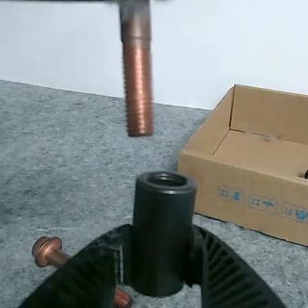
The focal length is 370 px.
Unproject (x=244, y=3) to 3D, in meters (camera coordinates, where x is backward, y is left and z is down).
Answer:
(-0.390, -0.094, -0.156)

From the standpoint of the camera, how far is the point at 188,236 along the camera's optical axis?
0.115m

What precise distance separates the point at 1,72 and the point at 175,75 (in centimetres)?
26.6

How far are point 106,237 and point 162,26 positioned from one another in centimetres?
36.5

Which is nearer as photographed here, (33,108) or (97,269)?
(97,269)

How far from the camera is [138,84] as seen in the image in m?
0.119

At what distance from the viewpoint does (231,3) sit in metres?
0.394

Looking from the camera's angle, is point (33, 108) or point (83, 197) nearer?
point (83, 197)

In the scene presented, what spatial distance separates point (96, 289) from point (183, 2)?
37.9 cm

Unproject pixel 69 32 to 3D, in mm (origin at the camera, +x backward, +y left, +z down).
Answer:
(-486, 106, -154)

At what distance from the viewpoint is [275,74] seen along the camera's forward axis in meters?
0.411

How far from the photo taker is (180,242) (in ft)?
0.367

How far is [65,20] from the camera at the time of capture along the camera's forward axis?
1.576 ft

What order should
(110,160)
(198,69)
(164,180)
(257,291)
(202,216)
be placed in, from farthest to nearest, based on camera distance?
(198,69)
(110,160)
(202,216)
(164,180)
(257,291)

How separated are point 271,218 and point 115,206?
0.122 m

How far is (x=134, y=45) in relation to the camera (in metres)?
0.119

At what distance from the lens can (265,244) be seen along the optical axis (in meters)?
0.259
